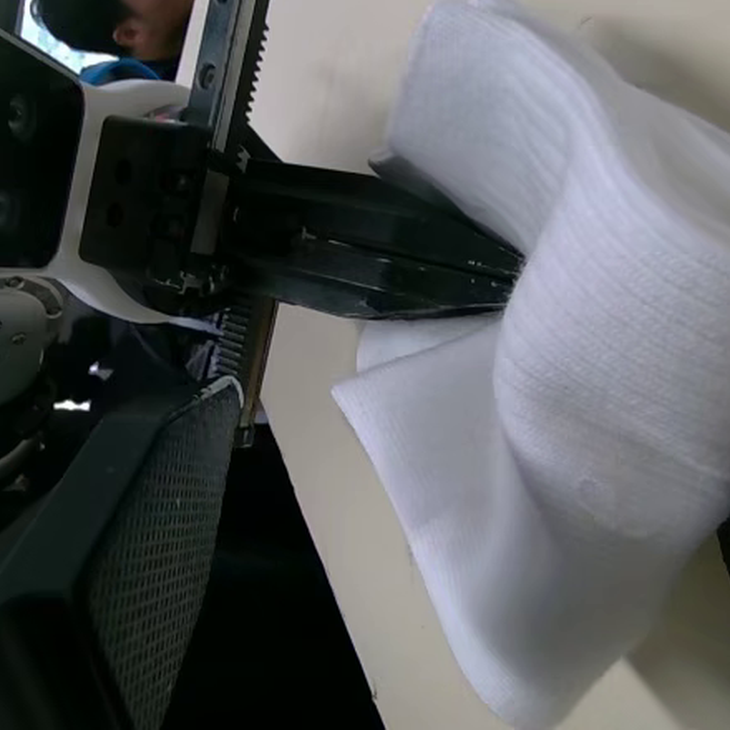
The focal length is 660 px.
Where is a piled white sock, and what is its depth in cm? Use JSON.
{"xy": [561, 443], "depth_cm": 7.7}
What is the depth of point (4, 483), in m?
0.275
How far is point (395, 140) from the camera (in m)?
0.138
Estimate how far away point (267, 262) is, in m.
0.154
